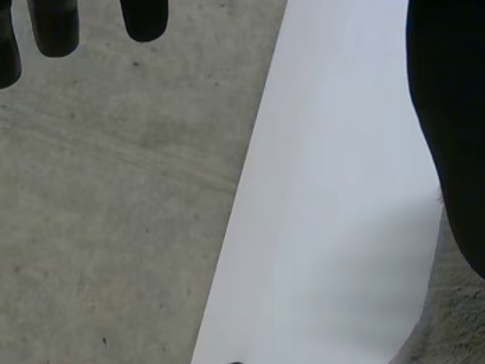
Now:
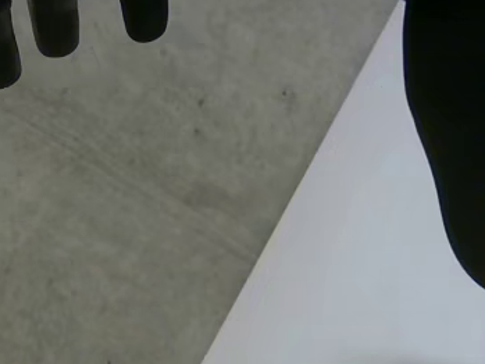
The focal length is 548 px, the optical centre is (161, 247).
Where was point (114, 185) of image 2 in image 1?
[59, 146]
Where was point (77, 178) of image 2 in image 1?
[16, 149]
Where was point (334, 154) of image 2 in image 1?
[291, 48]
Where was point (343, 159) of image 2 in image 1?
[301, 48]
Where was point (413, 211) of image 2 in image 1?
[386, 73]
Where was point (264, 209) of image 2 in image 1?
[231, 130]
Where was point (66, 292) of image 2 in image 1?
[37, 275]
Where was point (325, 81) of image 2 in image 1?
out of view
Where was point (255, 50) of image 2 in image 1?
out of view
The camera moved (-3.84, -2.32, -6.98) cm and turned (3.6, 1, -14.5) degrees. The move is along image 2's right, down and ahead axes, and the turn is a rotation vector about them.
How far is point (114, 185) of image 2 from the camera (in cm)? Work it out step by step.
Match in image 1: (59, 146)
Lens distortion: small
Without the rotation = (59, 146) rotated by (-3.6, -1, 14.5) degrees = (74, 157)
Shift in x = 74 − 114 = -40 px
Pixels from centre = 74 − 161 = -87 px
Depth = (focal length × move right − pixels from centre × move ahead) / shift = (548 × (-3.84) − (-87) × (-6.98)) / (-40) = (-2104.32 − 607.26) / (-40) = -2711.58 / (-40) = 67.8 cm
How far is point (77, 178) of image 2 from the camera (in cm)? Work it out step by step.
Match in image 1: (16, 149)
Lens distortion: small
Without the rotation = (16, 149) rotated by (-3.6, -1, 14.5) degrees = (32, 149)
Shift in x = 32 − 77 = -45 px
Pixels from centre = 32 − 161 = -129 px
Depth = (focal length × move right − pixels from centre × move ahead) / shift = (548 × (-3.84) − (-129) × (-6.98)) / (-45) = (-2104.32 − 900.42) / (-45) = -3004.74 / (-45) = 66.8 cm
